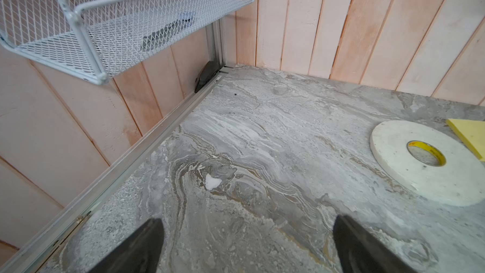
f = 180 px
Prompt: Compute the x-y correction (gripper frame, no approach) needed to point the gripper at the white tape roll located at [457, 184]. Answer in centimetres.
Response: right: 24 centimetres, down: 7 centimetres

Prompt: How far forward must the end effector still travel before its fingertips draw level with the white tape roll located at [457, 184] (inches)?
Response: roughly 4 inches

